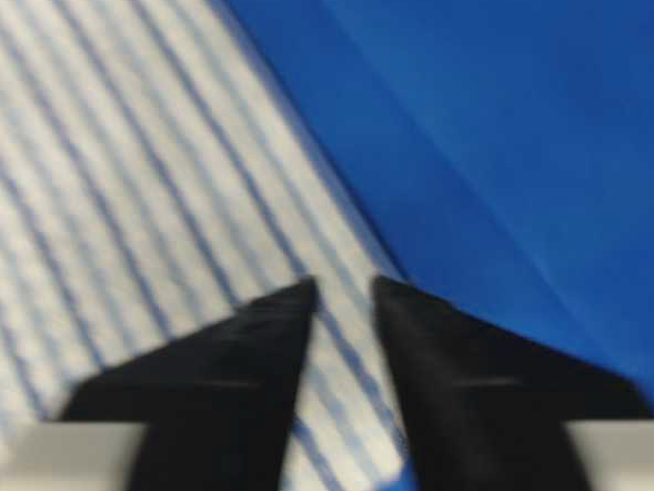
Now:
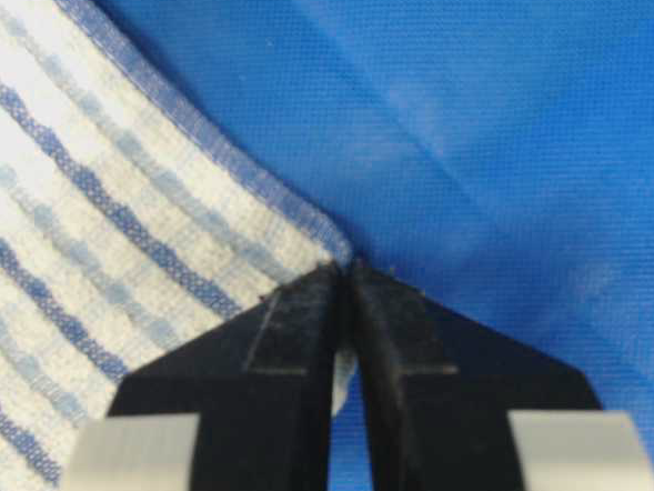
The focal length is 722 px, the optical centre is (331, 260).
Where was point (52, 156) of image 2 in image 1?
[324, 252]
